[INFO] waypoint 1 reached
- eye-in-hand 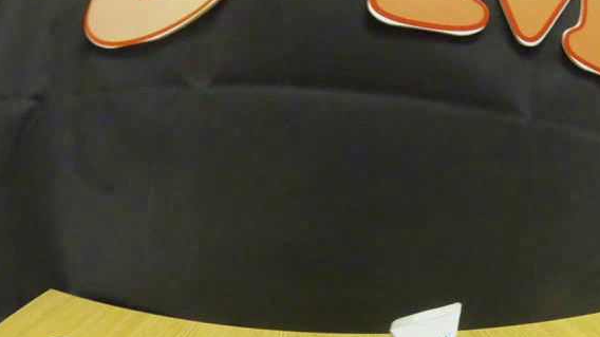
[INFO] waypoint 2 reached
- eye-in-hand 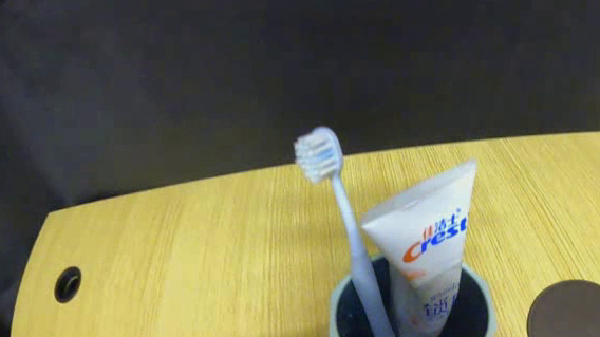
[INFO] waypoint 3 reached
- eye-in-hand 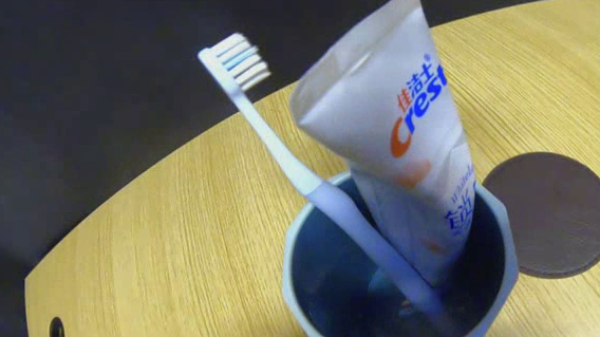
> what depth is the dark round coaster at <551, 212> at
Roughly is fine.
Roughly 16cm.
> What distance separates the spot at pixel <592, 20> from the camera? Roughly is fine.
Roughly 24cm.
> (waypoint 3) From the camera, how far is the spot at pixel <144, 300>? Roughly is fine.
Roughly 27cm.
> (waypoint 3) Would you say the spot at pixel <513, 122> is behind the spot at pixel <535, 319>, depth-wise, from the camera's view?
Yes.
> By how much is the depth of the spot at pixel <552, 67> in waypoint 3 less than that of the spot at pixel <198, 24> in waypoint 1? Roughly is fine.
12cm.
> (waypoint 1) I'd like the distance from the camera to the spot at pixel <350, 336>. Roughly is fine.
Roughly 37cm.
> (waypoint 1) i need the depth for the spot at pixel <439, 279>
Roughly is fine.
Roughly 35cm.
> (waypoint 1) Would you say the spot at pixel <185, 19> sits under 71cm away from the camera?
Yes.
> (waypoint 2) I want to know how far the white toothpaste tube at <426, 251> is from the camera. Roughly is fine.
Roughly 11cm.
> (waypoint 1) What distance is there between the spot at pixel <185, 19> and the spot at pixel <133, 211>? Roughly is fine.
Roughly 26cm.
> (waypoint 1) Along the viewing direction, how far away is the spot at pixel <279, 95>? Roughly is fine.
Roughly 34cm.
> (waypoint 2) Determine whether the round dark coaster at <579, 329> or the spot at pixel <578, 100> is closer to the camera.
The round dark coaster at <579, 329>.
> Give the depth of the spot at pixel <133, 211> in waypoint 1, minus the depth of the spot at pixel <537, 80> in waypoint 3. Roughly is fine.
17cm.
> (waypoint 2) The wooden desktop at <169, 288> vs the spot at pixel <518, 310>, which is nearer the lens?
The spot at pixel <518, 310>.
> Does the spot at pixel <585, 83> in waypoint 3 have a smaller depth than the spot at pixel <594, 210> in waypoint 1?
Yes.
